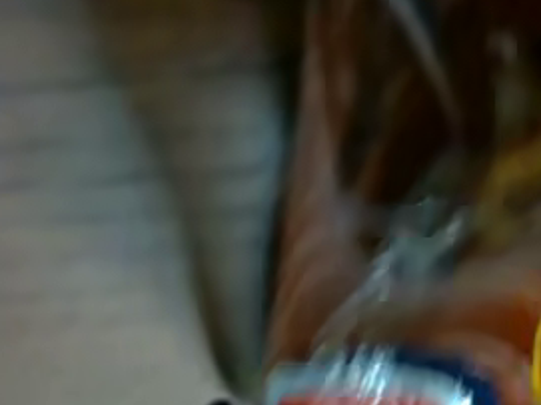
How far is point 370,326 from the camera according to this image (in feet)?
0.198

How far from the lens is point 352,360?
0.204 ft

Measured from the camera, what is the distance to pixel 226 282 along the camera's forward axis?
0.084m

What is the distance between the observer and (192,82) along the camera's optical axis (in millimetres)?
64

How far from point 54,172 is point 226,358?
0.123ft

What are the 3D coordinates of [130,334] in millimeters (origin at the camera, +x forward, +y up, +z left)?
(94, -18, 19)

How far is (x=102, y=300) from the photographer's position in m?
0.090

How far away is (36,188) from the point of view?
77mm

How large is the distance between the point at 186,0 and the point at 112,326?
5.2cm

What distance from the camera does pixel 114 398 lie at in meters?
0.108

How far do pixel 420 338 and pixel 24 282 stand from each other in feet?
0.177

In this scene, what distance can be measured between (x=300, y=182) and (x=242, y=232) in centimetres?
1.7

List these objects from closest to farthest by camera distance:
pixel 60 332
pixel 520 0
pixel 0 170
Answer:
pixel 520 0, pixel 0 170, pixel 60 332

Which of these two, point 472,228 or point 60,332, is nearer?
point 472,228

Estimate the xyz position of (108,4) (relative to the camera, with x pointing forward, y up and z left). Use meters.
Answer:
(0.059, 0.017, 0.014)

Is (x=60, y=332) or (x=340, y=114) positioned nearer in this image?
(x=340, y=114)

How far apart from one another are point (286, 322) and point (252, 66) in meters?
0.026

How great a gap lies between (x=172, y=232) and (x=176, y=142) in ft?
0.045

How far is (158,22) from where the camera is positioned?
0.197 feet

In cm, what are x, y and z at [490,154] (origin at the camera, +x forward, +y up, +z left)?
(5.3, 0.4, -1.9)

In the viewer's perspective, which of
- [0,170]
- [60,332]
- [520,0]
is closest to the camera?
[520,0]

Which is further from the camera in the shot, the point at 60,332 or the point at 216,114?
the point at 60,332

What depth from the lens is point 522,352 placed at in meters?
0.057
